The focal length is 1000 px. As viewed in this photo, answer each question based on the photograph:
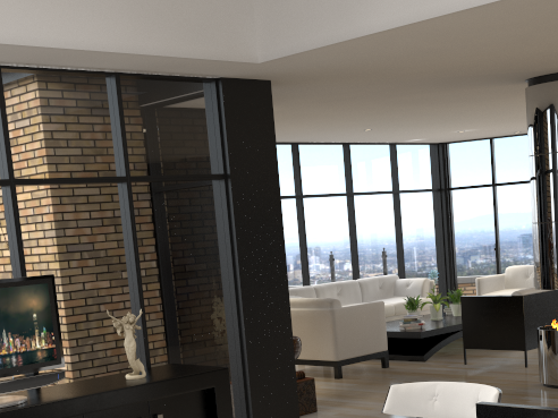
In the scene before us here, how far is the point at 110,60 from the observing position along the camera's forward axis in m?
6.60

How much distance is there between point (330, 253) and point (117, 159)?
7214mm

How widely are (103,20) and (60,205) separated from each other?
1.23 m

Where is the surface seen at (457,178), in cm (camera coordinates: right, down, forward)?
(276, -47, 1560)

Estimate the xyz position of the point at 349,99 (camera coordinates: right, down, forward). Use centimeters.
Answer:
(65, -99, 943)

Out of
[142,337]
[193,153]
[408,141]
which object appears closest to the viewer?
[142,337]

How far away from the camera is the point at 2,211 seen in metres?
6.45

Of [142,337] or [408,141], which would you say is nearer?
[142,337]

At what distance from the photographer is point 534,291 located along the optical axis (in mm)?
10338

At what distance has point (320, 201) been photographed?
1390cm

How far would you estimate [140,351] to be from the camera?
703cm

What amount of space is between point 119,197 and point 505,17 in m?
2.80

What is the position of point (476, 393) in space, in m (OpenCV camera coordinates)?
(1.09, 1.00, 5.37)

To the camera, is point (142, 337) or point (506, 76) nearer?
point (142, 337)

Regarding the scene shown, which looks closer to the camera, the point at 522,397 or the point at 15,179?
the point at 15,179

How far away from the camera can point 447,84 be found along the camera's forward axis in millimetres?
8904

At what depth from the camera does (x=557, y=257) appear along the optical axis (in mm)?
8687

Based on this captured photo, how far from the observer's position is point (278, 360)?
7751 millimetres

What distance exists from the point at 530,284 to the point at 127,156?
26.7 feet

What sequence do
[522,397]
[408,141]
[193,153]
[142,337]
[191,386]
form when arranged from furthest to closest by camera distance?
[408,141] → [522,397] → [193,153] → [142,337] → [191,386]

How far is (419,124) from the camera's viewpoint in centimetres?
1232

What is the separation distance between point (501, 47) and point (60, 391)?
3.79 m

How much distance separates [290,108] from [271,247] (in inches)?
92.5
